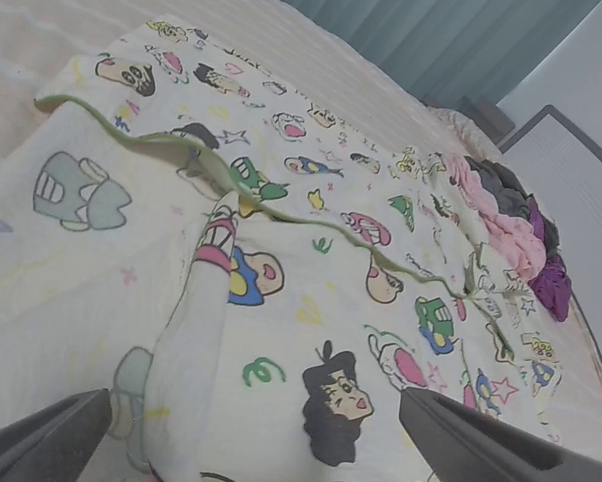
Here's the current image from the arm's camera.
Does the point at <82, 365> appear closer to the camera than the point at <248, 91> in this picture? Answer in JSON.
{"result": true}

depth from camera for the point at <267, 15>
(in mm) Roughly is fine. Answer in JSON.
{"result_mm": 653}

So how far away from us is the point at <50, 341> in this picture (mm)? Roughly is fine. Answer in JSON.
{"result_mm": 84}

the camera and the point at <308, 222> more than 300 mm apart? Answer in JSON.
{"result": false}

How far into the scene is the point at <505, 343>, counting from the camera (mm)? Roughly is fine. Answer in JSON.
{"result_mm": 281}

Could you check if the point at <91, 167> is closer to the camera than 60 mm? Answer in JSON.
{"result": false}

